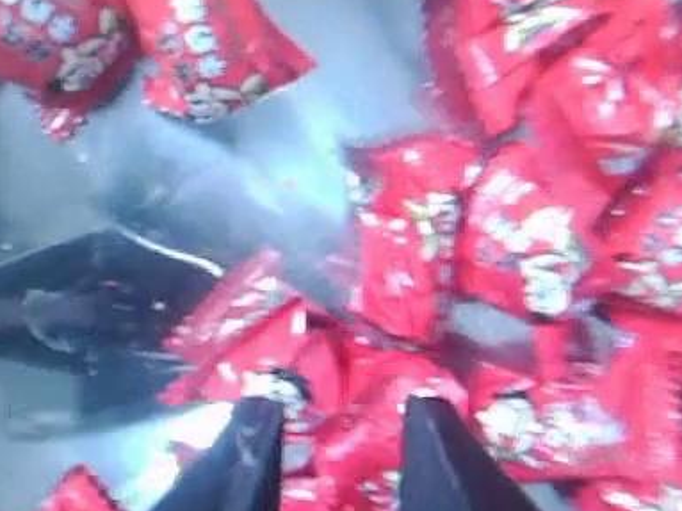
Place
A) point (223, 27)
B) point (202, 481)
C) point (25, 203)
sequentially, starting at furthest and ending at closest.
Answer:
point (25, 203) > point (223, 27) > point (202, 481)

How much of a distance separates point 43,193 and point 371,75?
6.0cm

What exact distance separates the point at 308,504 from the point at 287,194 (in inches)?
2.22

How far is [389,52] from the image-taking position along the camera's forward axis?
6.15 inches

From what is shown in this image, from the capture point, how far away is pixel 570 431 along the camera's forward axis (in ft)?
0.526

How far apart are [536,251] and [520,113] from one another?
2.4 cm

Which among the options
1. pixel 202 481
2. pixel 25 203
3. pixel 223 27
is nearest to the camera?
pixel 202 481

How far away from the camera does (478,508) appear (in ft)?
0.288

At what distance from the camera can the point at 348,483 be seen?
160 millimetres

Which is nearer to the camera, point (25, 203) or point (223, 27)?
point (223, 27)

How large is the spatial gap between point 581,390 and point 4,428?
10.3 centimetres

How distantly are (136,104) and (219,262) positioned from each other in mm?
32

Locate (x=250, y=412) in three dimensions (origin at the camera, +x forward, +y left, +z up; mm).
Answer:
(109, 11, -19)

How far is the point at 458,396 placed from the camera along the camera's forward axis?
6.24 inches

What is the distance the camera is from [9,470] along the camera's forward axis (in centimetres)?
16.0

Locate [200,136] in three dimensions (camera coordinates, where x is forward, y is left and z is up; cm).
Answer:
(15.3, 2.5, 2.1)

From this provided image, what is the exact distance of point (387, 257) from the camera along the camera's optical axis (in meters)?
0.154

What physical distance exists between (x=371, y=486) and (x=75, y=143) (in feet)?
0.262

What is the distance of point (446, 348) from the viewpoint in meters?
0.168

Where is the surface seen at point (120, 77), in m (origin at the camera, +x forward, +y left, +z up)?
(0.146, 0.037, 0.030)

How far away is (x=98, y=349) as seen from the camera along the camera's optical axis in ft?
0.520

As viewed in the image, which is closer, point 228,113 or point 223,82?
point 223,82
